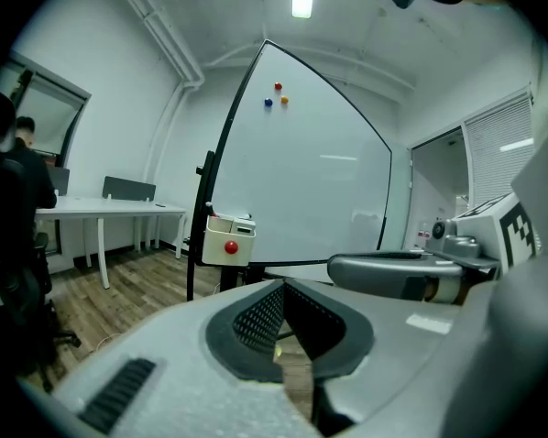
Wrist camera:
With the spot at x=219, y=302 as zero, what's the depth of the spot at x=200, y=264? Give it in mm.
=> 304
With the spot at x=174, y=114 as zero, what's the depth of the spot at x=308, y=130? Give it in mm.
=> -1243
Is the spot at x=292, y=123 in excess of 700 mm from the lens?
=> no
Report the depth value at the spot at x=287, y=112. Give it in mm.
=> 416
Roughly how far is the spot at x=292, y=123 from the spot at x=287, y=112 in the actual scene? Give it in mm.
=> 46
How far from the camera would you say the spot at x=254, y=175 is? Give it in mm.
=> 409
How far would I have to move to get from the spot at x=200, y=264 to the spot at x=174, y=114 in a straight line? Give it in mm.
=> 2755
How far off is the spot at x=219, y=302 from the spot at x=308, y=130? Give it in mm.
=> 580
